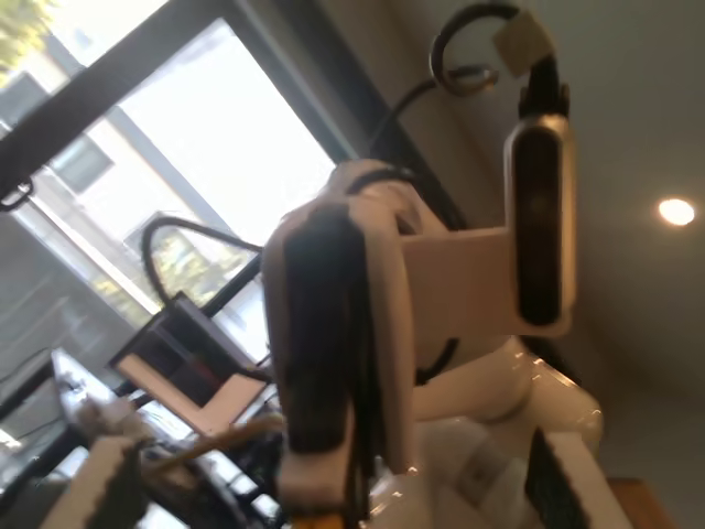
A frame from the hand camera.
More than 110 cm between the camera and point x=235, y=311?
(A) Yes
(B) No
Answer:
(A) Yes
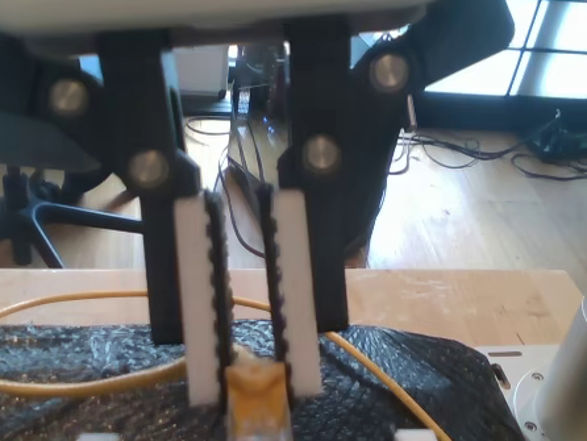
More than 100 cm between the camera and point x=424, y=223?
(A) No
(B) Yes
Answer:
(B) Yes
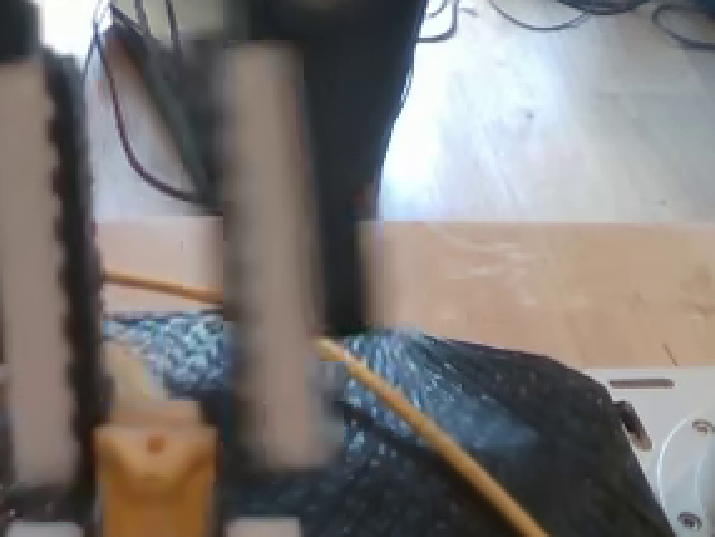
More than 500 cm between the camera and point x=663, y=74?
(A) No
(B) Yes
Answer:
(A) No
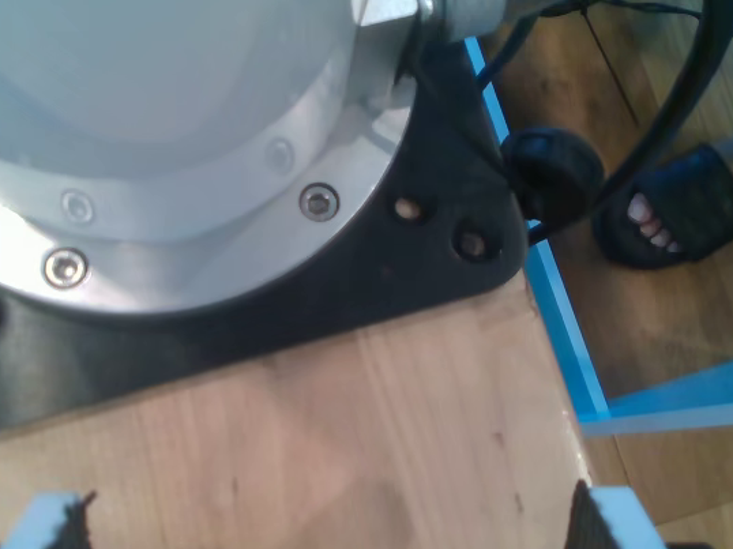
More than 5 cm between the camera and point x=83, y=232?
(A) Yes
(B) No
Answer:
(A) Yes
